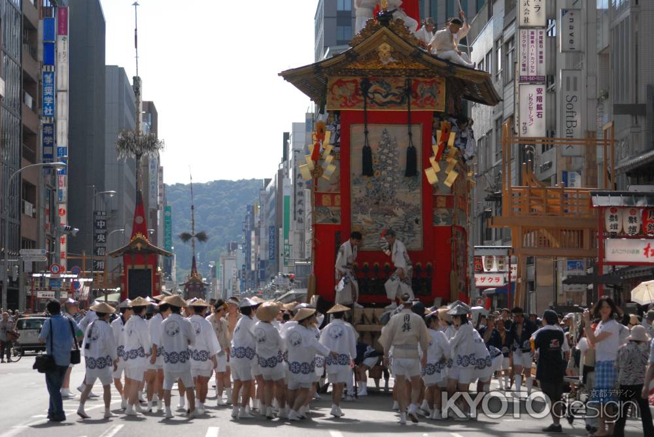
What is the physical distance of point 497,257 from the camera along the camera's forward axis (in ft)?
157

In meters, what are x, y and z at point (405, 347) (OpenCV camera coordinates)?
(1.23, 2.00, 17.69)

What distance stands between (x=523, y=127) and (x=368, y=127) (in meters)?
18.2

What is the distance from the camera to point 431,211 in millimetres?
24734

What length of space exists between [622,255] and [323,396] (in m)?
10.6

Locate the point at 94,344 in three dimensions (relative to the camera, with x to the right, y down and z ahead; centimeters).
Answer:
(-384, 208, 1877)

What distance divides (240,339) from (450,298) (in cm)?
739

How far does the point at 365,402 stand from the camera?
70.7 ft

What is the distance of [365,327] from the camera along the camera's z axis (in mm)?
23703

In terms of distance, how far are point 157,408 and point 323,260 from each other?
6102mm

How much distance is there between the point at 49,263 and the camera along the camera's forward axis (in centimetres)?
7981

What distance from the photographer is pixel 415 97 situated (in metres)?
24.8

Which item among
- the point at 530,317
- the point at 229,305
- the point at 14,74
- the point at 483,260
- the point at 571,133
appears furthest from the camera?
the point at 14,74

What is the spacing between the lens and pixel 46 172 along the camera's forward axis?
76.4 meters

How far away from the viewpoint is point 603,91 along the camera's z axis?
128 ft

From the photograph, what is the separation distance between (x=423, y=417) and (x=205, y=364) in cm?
375

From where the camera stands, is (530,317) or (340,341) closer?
(340,341)

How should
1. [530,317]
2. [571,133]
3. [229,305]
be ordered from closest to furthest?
[229,305]
[530,317]
[571,133]

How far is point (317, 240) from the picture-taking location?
82.1 ft

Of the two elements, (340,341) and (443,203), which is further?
(443,203)

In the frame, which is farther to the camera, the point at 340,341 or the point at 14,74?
the point at 14,74

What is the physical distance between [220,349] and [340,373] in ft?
7.53

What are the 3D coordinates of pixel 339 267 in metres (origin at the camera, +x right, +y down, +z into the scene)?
(0.27, 1.02, 23.69)
